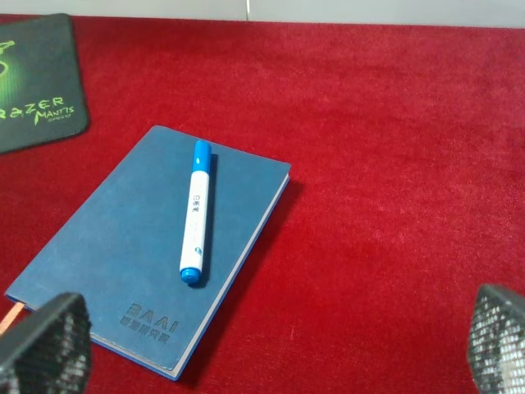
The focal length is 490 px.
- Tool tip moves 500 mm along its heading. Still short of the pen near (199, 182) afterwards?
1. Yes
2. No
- 2
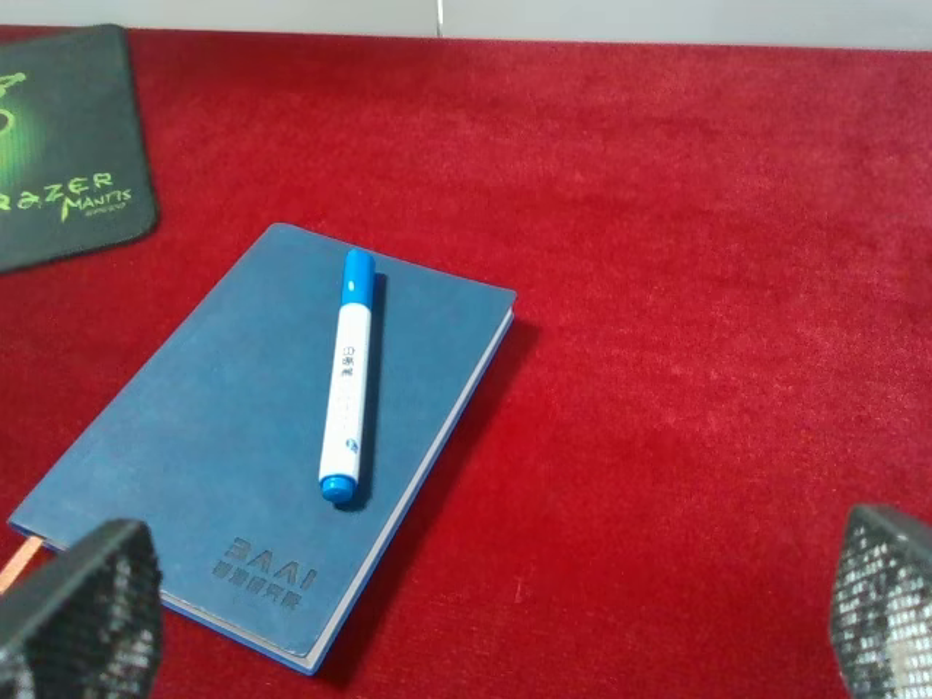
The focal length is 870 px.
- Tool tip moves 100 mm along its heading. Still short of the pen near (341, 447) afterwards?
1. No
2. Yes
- 2
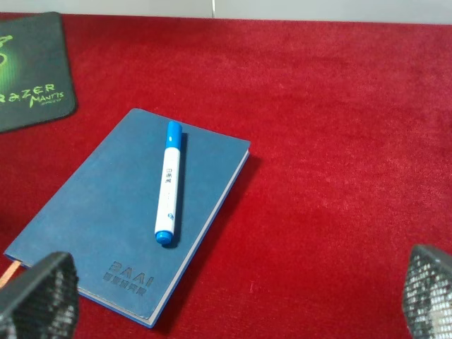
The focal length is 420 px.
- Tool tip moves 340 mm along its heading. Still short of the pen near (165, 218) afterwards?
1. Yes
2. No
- 2
